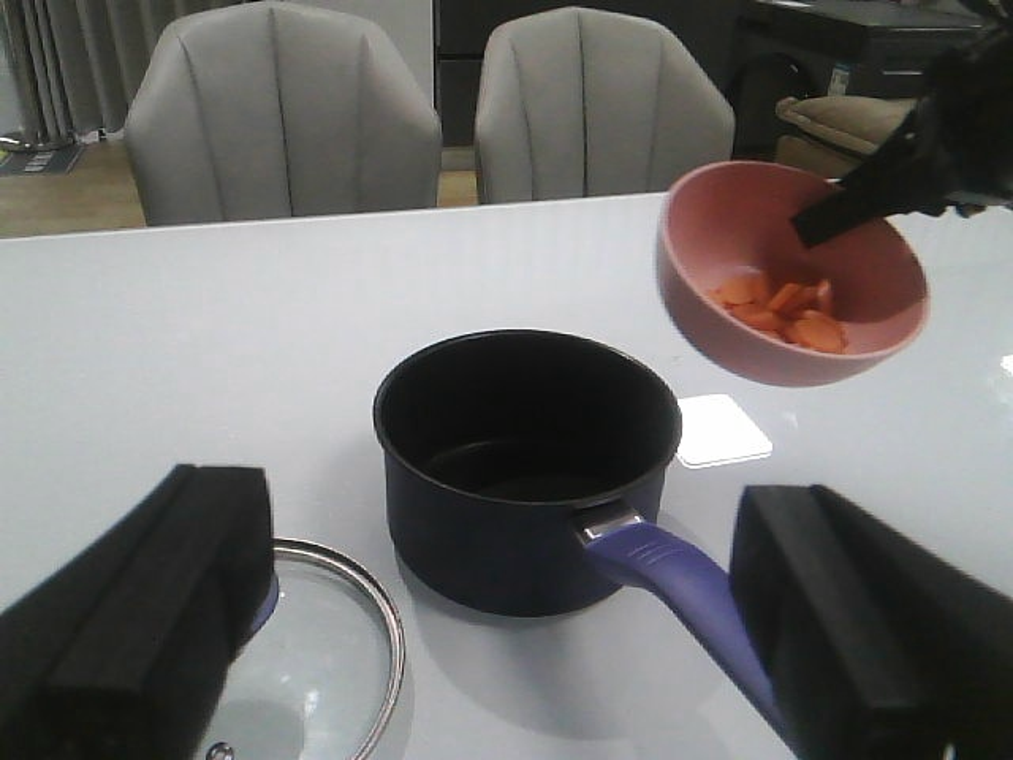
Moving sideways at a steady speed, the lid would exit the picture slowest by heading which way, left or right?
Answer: right
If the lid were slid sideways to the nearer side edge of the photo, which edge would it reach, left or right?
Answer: left
